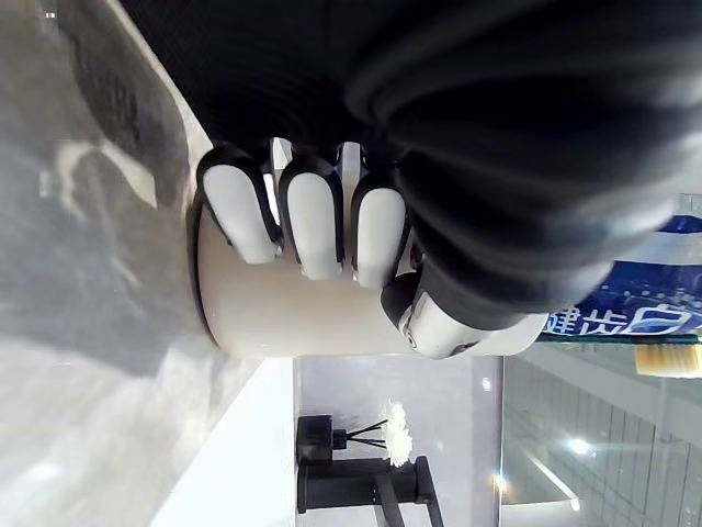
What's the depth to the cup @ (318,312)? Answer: 5.6 in.
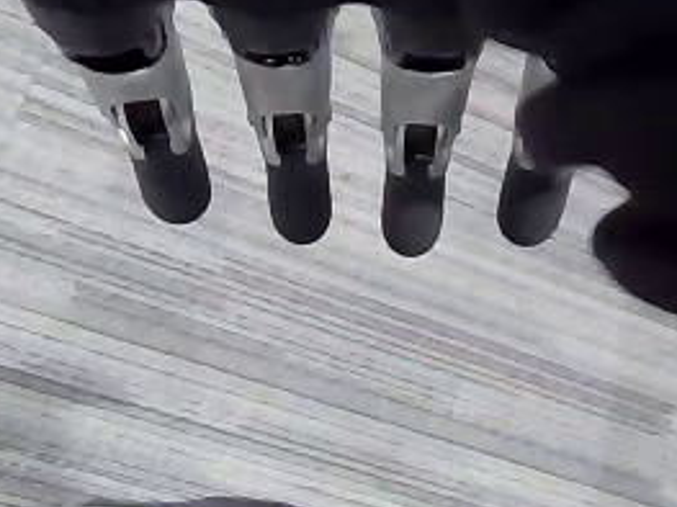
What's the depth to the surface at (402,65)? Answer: 6.6 in.
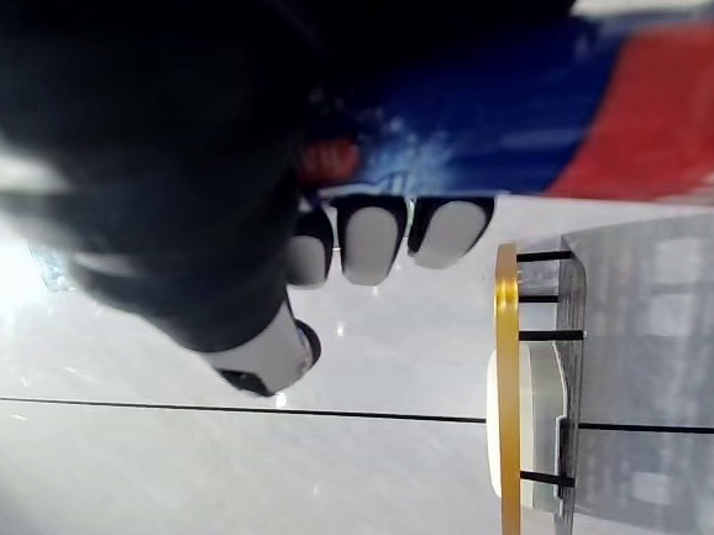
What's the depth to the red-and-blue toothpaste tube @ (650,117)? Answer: 2.9 in.
